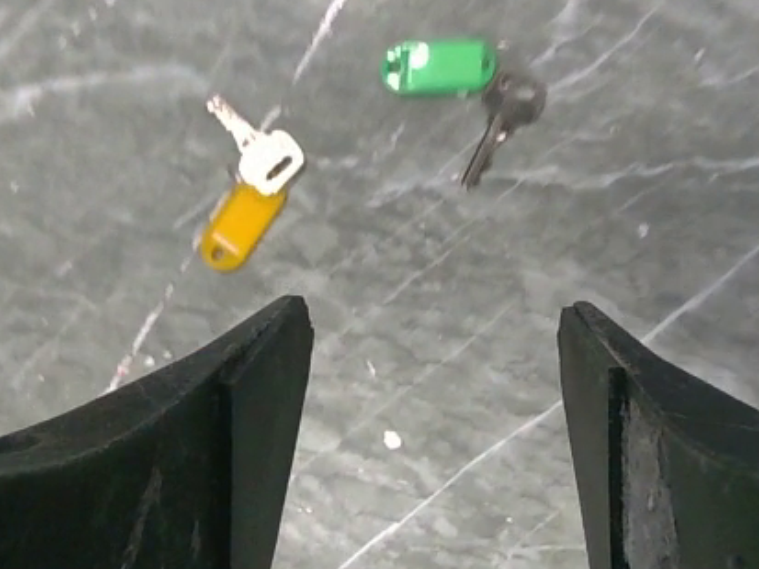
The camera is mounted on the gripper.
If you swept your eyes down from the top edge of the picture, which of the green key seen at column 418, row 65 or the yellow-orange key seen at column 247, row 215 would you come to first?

the green key

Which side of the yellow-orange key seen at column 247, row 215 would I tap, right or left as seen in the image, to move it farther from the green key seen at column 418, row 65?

right

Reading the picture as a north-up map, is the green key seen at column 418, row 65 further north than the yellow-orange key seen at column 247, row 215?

yes

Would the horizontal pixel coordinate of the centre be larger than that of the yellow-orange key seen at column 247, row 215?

yes

